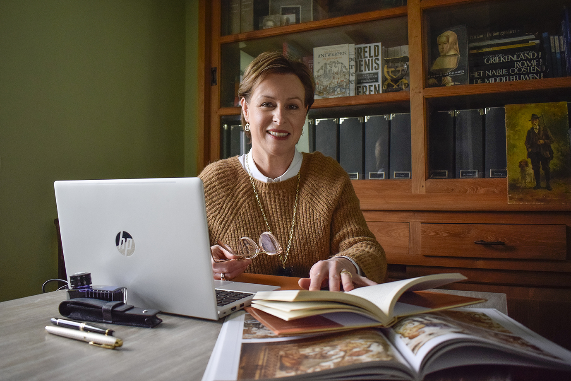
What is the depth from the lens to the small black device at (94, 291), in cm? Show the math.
Edge pixels: (69, 284), (126, 289)
Actual span across the line of sight ~ 9.9 cm
Apparent span = sqrt((126 - 69)**2 + (289 - 284)**2) = 57 px
Focal length ~ 400 px
Distance = focal length * actual span / apparent span = 400 * 9.9 / 57 = 69.5 cm
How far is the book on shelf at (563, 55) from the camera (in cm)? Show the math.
Edge pixels: (560, 34), (564, 76)
Actual span across the line of sight ~ 17.0 cm
Apparent span = sqrt((564 - 560)**2 + (76 - 34)**2) = 42 px
Distance = focal length * actual span / apparent span = 400 * 17.0 / 42 = 161.9 cm
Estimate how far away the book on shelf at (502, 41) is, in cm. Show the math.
Edge pixels: (468, 48), (534, 38)
Actual span across the line of sight ~ 28.7 cm
Apparent span = sqrt((534 - 468)**2 + (48 - 38)**2) = 67 px
Distance = focal length * actual span / apparent span = 400 * 28.7 / 67 = 171.3 cm
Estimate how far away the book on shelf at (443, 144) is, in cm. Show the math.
Edge pixels: (441, 111), (442, 178)
Actual span across the line of sight ~ 29.6 cm
Apparent span = sqrt((442 - 441)**2 + (178 - 111)**2) = 67 px
Distance = focal length * actual span / apparent span = 400 * 29.6 / 67 = 176.7 cm
